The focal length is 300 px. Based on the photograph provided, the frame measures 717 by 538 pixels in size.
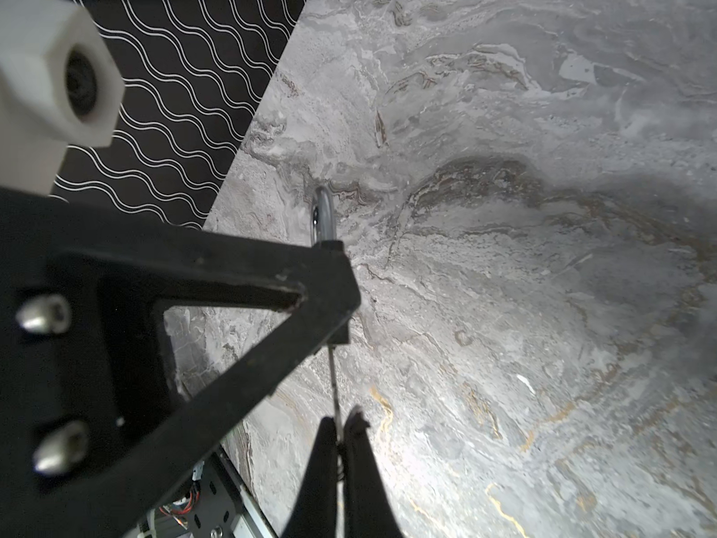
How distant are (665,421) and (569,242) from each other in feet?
0.373

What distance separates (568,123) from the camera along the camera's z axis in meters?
0.256

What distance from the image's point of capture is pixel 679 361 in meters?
0.193

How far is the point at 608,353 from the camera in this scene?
21.0 centimetres

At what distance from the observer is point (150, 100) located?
1.494ft

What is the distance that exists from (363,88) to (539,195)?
25.8 centimetres

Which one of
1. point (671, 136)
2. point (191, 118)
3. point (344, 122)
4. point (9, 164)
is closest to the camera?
point (9, 164)

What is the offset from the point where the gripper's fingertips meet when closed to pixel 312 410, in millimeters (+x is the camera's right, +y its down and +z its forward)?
(-42, 89, 218)

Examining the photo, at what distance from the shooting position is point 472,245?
0.272 meters

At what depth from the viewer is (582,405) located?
210mm

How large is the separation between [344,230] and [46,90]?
11.11 inches

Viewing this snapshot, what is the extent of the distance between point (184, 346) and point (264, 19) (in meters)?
0.573

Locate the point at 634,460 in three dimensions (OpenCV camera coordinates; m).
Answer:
(0.164, 0.106, 0.193)

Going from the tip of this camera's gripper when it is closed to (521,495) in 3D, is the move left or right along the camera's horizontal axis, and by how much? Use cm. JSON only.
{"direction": "right", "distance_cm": 11.7}

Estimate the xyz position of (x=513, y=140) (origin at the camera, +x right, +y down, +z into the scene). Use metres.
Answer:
(0.137, -0.108, 0.276)

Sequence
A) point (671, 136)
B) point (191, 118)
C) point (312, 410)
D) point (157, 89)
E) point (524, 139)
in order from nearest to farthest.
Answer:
1. point (671, 136)
2. point (524, 139)
3. point (312, 410)
4. point (157, 89)
5. point (191, 118)

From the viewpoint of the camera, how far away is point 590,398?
8.22 inches

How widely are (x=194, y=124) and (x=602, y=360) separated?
0.623 m

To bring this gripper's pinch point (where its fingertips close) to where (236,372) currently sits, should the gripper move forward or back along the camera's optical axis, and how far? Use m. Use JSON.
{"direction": "back", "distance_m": 0.032}

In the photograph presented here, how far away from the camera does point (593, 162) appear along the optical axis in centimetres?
24.0

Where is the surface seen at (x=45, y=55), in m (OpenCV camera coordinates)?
(-0.084, -0.054, 0.074)

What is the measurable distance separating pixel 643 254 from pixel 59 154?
316 mm

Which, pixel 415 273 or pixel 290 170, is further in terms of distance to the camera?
pixel 290 170

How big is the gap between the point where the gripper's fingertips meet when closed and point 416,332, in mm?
192

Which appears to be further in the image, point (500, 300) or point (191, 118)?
point (191, 118)

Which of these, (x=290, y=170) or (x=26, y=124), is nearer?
(x=26, y=124)

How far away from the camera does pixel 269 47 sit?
1.883ft
